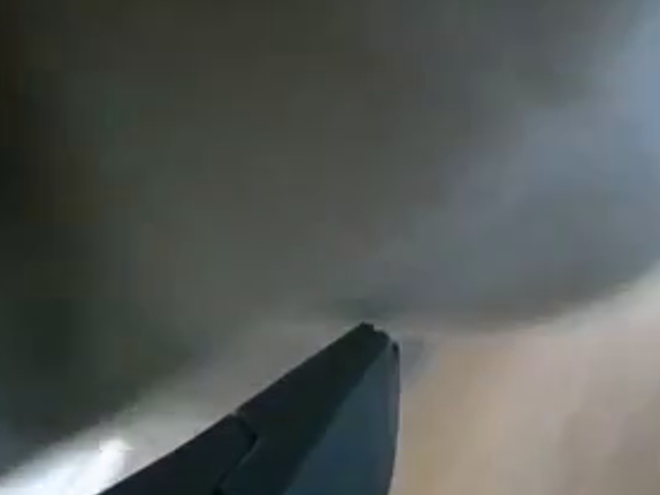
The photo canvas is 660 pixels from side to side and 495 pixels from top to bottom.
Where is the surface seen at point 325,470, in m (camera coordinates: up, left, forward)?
(-0.021, 0.000, 0.075)

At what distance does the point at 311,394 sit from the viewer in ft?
0.27

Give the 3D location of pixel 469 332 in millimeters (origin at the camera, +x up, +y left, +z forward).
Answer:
(-27, -44, 240)

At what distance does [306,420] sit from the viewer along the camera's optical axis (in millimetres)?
77

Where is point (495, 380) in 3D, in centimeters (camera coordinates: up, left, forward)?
(-4.1, -5.2, 23.5)

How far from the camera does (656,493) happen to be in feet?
0.73

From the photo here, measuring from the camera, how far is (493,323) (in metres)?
0.24

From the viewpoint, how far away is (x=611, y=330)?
23.8 cm

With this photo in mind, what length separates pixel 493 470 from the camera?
0.23m

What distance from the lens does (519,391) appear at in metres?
0.23

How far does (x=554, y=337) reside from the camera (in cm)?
23.8

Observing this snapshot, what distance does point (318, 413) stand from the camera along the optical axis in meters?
0.08
